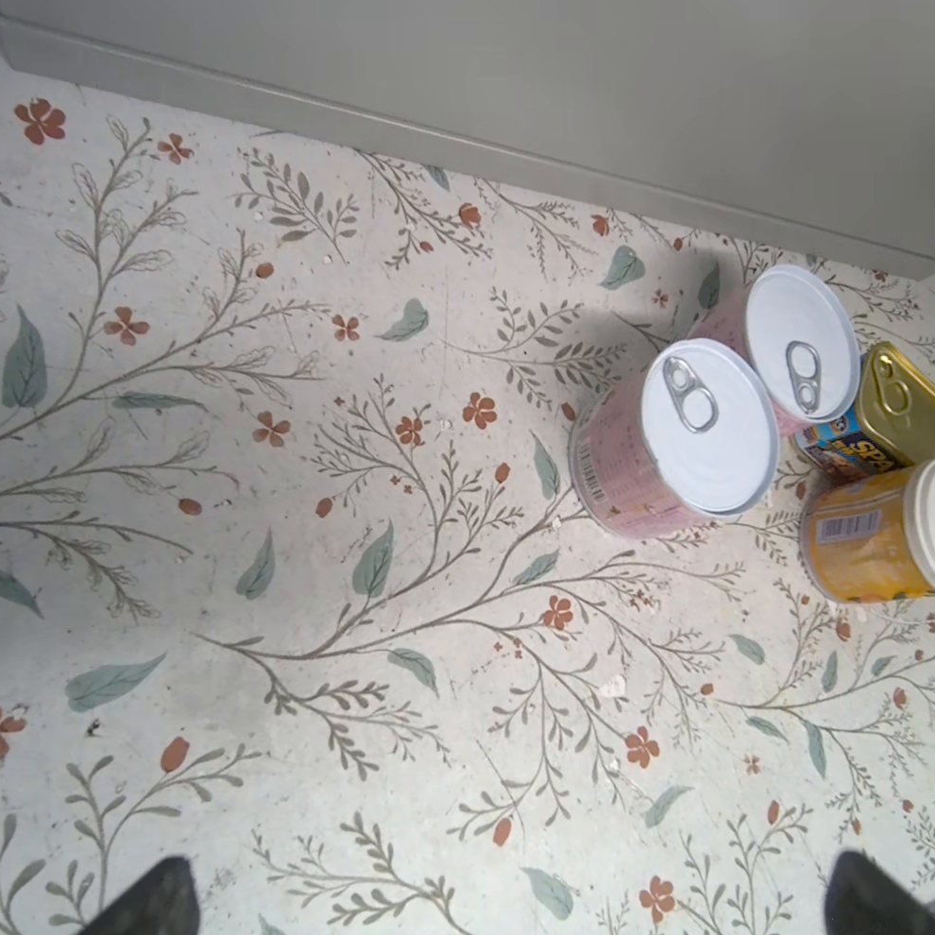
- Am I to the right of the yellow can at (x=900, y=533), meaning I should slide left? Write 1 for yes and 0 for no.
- 0
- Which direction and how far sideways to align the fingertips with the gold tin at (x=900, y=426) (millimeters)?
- 218 millimetres to the right, approximately.
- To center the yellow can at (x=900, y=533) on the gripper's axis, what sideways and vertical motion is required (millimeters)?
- The alignment correction needed for the yellow can at (x=900, y=533) in the gripper frame is 196 millimetres to the right and 55 millimetres down.
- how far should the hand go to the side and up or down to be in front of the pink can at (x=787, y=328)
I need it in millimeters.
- 138 millimetres to the right and 31 millimetres up to line up with the pink can at (x=787, y=328).
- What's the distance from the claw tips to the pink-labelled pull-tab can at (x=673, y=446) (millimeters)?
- Estimated at 204 millimetres.
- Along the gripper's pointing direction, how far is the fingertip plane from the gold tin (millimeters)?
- That'd be 270 millimetres.
